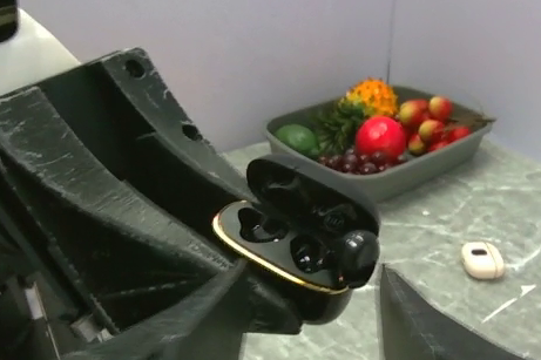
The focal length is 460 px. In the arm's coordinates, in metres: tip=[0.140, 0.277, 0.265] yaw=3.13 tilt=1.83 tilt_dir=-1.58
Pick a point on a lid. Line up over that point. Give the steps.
Lid: pixel (309, 192)
Going straight down, the gripper lands at: (310, 279)
Gap right in the picture ≈ -0.001 m
Gap up in the picture ≈ 0.024 m
Picture right, in the arm's axes = (cos(yaw), sin(yaw)) = (cos(3.13), sin(3.13)) = (-1.000, 0.012)
Picture up, in the arm's axes = (-sin(yaw), cos(yaw)) = (-0.012, -1.000)
Move = gap right × picture right + gap up × picture up = -0.001 × (-1.000, 0.012) + 0.024 × (-0.012, -1.000) = (0.001, -0.024) m
Target = tip + move = (0.140, 0.277) + (0.001, -0.024) = (0.141, 0.253) m
Length of the move = √(0.001² + (-0.024)²) = 0.024 m
Lined up to begin with (within 0.02 m)? 0.024 ≥ 0.02, so no
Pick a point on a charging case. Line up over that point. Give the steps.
Charging case: pixel (311, 218)
Going straight down, the gripper lands at: (310, 279)
Gap right in the picture ≈ 0.000 m
Gap up in the picture ≈ 0.023 m
Picture right, in the arm's axes = (cos(yaw), sin(yaw)) = (cos(3.13), sin(3.13)) = (-1.000, 0.012)
Picture up, in the arm's axes = (-sin(yaw), cos(yaw)) = (-0.012, -1.000)
Move = gap right × picture right + gap up × picture up = 0.000 × (-1.000, 0.012) + 0.023 × (-0.012, -1.000) = (0.000, -0.023) m
Target = tip + move = (0.140, 0.277) + (0.000, -0.023) = (0.140, 0.254) m
Length of the move = √(0.000² + (-0.023)²) = 0.023 m
Lined up to begin with (within 0.02 m)? 0.023 ≥ 0.02, so no
